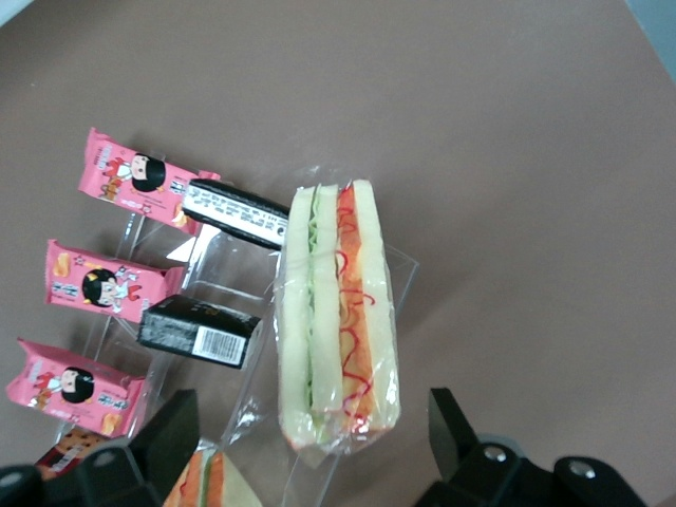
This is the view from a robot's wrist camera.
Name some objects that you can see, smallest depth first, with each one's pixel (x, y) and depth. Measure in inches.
- wrapped sandwich: [339, 389], 6.7 in
- wrapped sandwich: [210, 479], 10.0 in
- black small box: [181, 324], 10.8 in
- pink snack package: [133, 181], 13.3 in
- pink snack package: [81, 279], 13.6 in
- pink snack package: [61, 383], 14.0 in
- clear plastic tray: [238, 409], 16.6 in

